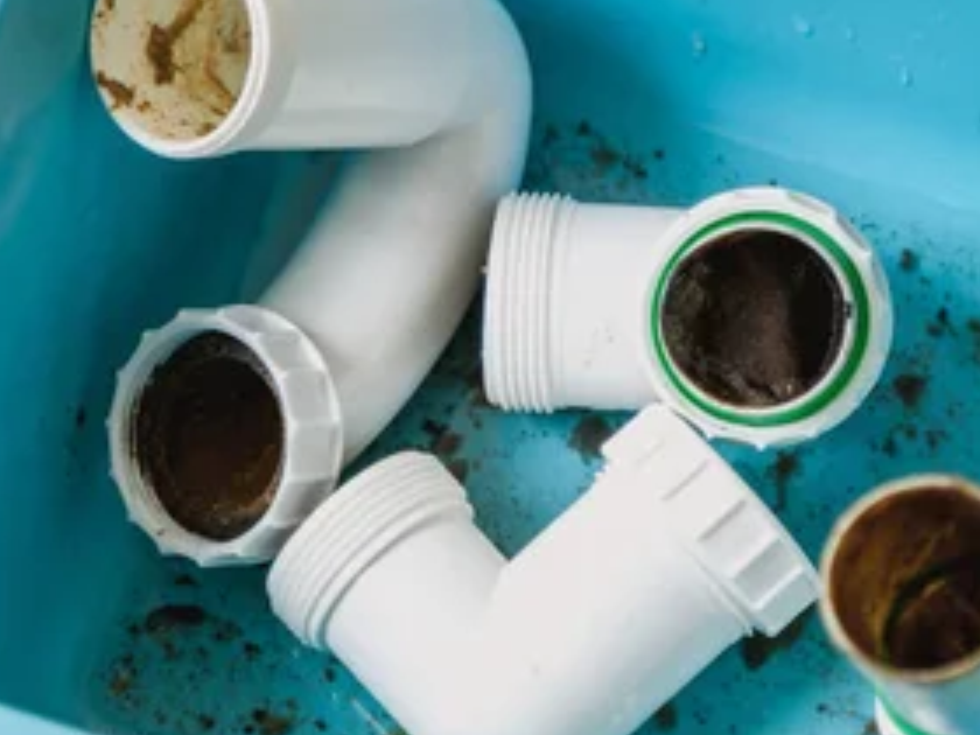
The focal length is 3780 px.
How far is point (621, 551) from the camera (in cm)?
71.8
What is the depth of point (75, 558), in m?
0.77
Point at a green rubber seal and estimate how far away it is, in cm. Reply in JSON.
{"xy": [831, 379], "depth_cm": 72.5}
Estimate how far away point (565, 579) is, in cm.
72.2
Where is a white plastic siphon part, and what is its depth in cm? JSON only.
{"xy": [323, 96], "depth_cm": 71.7}
